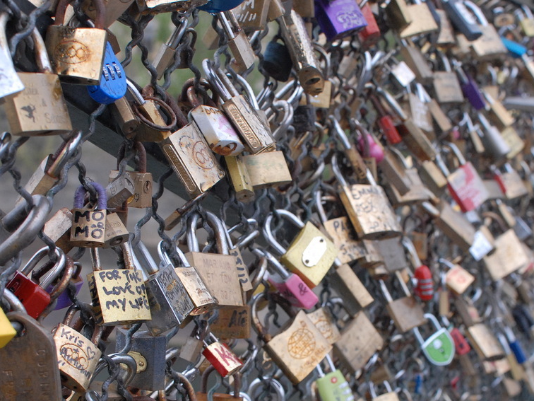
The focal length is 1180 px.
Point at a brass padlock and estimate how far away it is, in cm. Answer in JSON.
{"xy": [36, 93], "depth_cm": 62.7}
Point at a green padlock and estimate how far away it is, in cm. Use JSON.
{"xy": [335, 393], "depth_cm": 93.1}
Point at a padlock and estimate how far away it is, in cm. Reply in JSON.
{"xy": [23, 388], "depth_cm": 63.3}
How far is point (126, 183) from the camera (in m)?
0.709
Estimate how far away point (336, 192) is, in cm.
96.6
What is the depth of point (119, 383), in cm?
72.3
